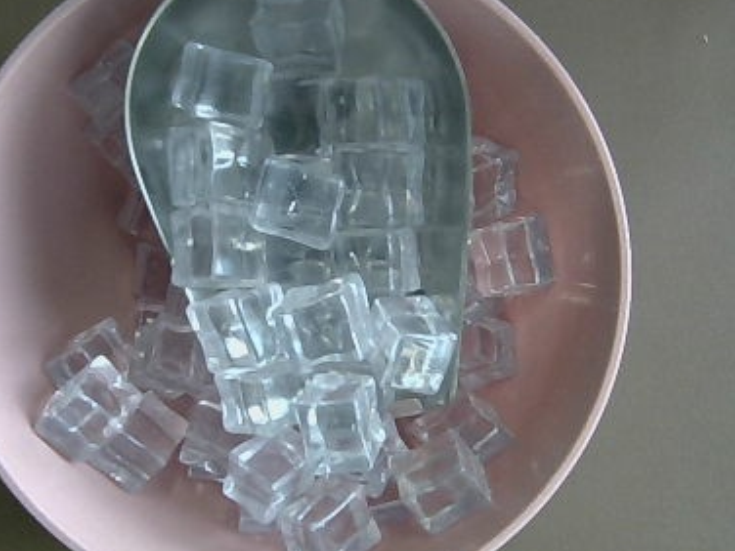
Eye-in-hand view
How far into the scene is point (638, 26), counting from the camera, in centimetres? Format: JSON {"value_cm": 36.2}
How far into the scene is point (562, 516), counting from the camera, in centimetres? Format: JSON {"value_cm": 35.7}
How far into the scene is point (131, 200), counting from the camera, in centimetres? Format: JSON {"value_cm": 32.4}
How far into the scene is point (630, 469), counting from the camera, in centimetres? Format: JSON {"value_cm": 35.9}
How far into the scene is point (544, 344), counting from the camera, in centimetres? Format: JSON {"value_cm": 30.4}
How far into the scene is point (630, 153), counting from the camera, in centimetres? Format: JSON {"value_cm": 36.1}
